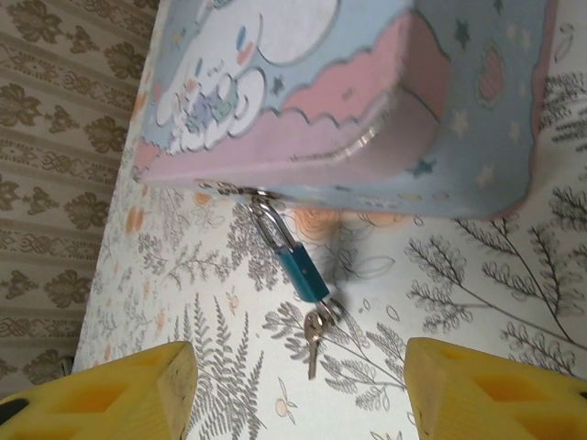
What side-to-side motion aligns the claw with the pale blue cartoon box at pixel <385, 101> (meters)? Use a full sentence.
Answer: The lateral move that lines the hand up with the pale blue cartoon box at pixel <385, 101> is 0.015 meters right.
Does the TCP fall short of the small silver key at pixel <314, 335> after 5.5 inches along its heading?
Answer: nope
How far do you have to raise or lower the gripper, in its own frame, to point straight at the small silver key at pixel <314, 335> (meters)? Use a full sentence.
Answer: The up/down move of the end effector in its own frame that lines it up with the small silver key at pixel <314, 335> is 0.049 meters down.
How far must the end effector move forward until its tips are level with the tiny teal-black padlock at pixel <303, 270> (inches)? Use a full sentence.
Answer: Along where the gripper points, the separation between its tips and the tiny teal-black padlock at pixel <303, 270> is 2.1 inches.
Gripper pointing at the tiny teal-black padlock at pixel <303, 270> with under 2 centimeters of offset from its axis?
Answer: yep
